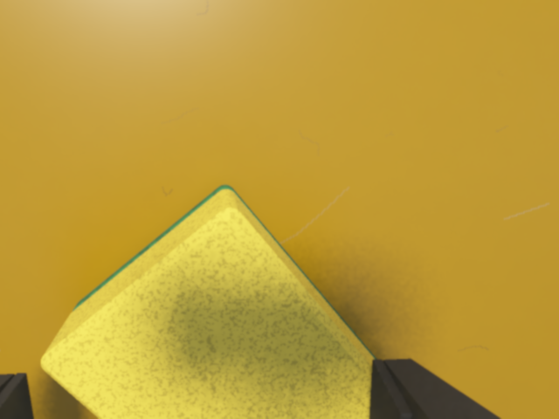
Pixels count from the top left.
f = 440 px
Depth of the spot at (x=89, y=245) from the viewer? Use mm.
Approximately 120 millimeters.
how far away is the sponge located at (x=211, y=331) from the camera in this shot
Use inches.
About 3.9 inches from the camera.
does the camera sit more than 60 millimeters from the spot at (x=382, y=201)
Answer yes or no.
yes
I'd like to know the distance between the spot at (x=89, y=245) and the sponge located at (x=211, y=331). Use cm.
Around 4.7 centimeters.
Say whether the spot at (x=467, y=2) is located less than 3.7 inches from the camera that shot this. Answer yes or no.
no
